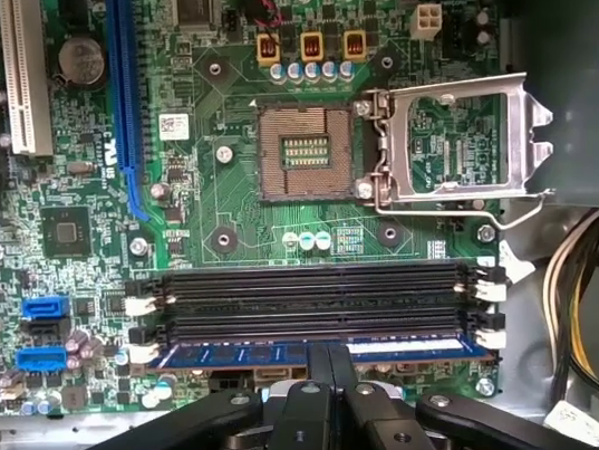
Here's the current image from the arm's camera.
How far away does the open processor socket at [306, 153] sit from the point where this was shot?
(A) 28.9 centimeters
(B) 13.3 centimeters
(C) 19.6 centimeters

(C)

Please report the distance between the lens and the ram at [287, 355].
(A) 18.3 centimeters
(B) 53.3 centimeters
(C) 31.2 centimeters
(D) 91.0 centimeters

(A)

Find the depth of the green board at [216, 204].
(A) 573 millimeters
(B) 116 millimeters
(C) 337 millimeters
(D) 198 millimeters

(D)

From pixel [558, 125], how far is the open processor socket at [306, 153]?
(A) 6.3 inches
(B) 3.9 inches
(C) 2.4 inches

(B)

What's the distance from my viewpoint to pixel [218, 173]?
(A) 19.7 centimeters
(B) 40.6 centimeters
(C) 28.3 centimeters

(A)

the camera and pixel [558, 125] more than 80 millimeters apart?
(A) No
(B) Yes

(B)

